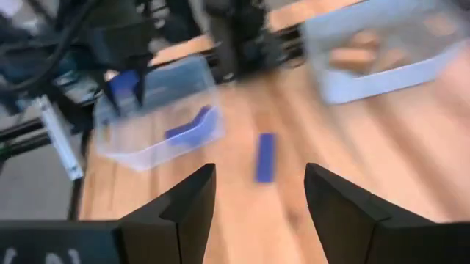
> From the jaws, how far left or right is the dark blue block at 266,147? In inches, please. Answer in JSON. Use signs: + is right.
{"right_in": 1.3}
